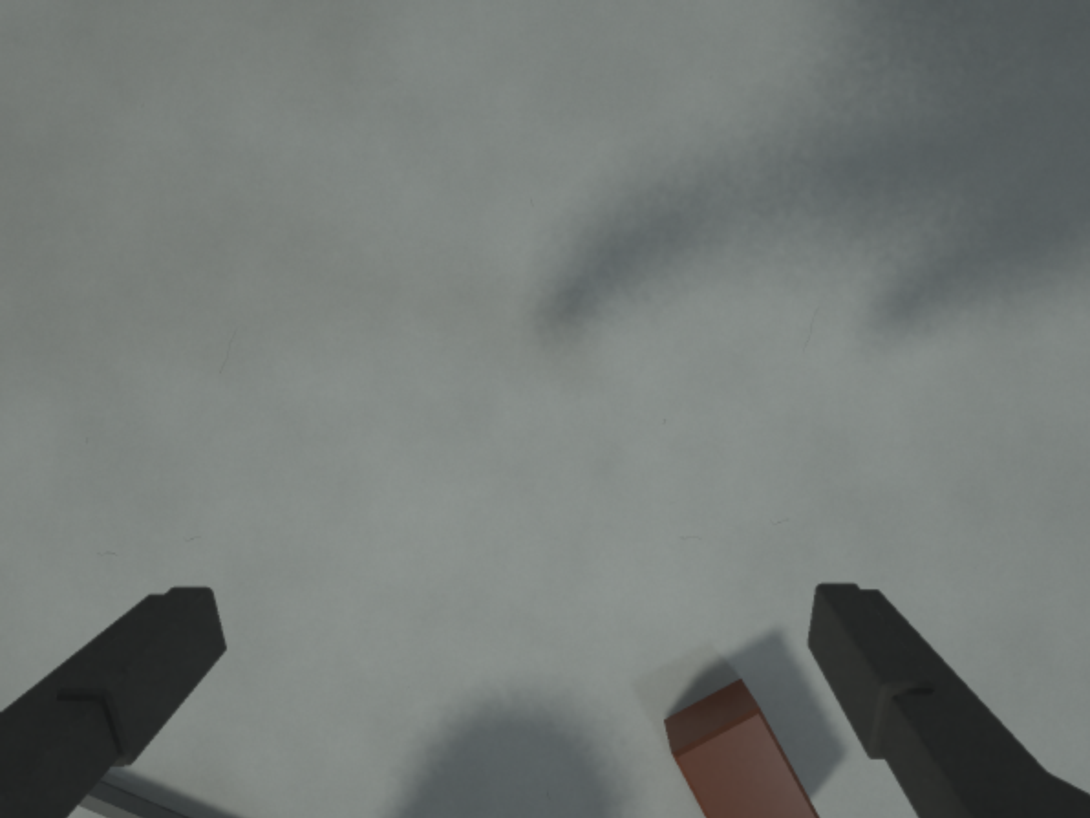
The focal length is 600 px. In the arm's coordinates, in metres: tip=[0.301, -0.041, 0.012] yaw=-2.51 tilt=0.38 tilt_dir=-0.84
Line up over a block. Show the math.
Block: at (747, 785)
Where the gripper would land: (561, 538)
Error right in the image ≈ 0.054 m
Error up in the image ≈ -0.065 m
Image right, in the arm's axes = (cos(yaw), sin(yaw)) = (cos(-2.51), sin(-2.51)) = (-0.807, -0.590)
Image up, in the arm's axes = (-sin(yaw), cos(yaw)) = (0.590, -0.807)
Move = error right × image right + error up × image up = 0.054 × (-0.807, -0.590) + (-0.065) × (0.590, -0.807) = (-0.082, 0.021) m
Target = tip + move = (0.301, -0.041) + (-0.082, 0.021) = (0.219, -0.020) m
Distance to move = √((-0.082)² + 0.021²) = 0.085 m
Lined up before moving (within 0.02 m)? 0.085 ≥ 0.02, so no
